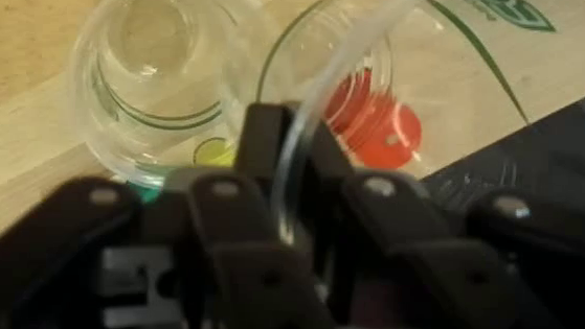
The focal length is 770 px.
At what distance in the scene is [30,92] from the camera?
41.0 centimetres

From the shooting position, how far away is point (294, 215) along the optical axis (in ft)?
0.402

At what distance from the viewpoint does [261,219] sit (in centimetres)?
11.9

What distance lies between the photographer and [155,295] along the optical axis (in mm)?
120

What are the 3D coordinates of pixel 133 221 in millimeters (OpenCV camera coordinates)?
(-24, 9, 114)

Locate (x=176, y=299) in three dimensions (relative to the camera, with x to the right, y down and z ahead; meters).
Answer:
(-0.019, 0.022, 0.123)

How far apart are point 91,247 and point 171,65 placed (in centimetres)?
32.7

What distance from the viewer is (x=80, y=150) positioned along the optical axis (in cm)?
43.1

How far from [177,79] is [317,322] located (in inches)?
13.75

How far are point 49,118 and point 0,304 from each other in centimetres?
34.4

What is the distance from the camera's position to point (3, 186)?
42.5 cm

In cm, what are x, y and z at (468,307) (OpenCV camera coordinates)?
(2.0, 1.7, 9.7)

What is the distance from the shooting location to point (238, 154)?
0.149 meters

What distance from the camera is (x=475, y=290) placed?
0.329ft

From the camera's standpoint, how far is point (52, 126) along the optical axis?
1.379 feet
